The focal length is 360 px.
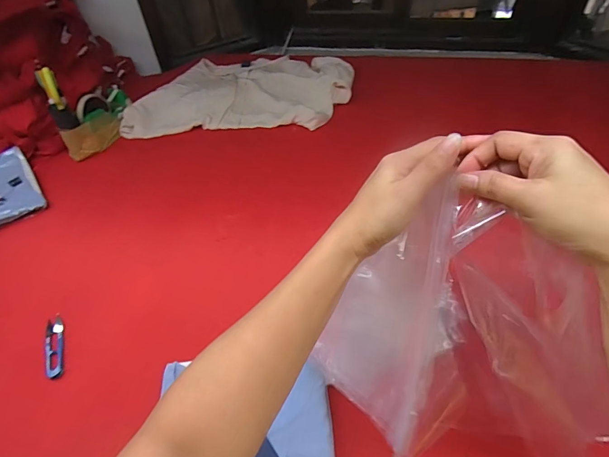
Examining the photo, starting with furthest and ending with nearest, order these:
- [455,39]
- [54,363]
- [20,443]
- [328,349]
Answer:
[455,39]
[20,443]
[54,363]
[328,349]

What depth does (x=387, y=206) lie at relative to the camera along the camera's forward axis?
28.2cm

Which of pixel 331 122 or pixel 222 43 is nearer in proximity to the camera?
pixel 331 122

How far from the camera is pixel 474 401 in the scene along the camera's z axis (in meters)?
0.414

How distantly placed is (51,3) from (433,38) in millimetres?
1124

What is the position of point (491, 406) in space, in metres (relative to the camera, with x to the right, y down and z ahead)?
(0.214, 0.204, 0.412)

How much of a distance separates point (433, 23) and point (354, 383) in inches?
51.17

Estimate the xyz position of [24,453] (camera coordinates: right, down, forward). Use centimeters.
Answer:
(-45.2, 36.3, 58.1)

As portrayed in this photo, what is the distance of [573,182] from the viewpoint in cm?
23.1

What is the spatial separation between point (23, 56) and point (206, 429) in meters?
0.858

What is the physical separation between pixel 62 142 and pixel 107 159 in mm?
102

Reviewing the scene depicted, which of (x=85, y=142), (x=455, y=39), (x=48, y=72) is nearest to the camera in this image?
(x=48, y=72)

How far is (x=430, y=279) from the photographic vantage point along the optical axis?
0.342m

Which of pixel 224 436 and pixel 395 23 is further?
pixel 395 23

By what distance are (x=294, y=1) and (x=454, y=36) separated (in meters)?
0.578

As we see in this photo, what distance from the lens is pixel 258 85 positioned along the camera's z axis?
89.7cm

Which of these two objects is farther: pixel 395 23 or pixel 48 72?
pixel 395 23

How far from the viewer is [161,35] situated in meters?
1.163

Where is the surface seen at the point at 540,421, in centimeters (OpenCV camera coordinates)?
(26.4, 21.6, 40.2)

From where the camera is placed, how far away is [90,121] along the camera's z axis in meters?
0.795

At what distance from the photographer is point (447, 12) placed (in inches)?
48.53

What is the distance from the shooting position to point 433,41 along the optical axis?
126.4cm

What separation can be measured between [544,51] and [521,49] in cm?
6.4
